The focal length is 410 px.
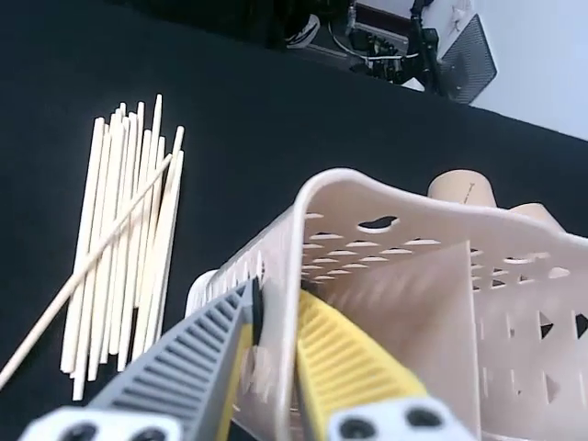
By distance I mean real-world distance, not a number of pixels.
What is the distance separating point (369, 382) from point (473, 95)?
1343 mm

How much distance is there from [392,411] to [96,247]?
9.68 inches

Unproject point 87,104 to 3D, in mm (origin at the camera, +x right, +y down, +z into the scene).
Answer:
(-171, -97, 347)

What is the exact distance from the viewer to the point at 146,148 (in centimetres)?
33.2

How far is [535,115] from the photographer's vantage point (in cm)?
99.6

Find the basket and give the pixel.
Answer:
(432, 209)

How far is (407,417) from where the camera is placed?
0.248ft

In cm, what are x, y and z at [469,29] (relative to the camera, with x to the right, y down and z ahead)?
(56.2, -60.6, 132.6)

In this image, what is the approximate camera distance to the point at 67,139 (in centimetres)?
32.5

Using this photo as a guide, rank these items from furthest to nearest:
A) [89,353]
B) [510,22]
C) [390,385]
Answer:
[510,22] → [89,353] → [390,385]

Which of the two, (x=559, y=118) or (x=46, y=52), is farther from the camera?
(x=559, y=118)

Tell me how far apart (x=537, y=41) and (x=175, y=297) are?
111.8 centimetres

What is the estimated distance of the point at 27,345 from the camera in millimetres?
240

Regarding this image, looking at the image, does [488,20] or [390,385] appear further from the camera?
[488,20]

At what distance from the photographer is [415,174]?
414 millimetres

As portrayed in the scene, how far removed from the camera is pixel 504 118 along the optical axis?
1.655 ft

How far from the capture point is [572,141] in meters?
0.515

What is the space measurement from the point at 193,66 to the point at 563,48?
923mm
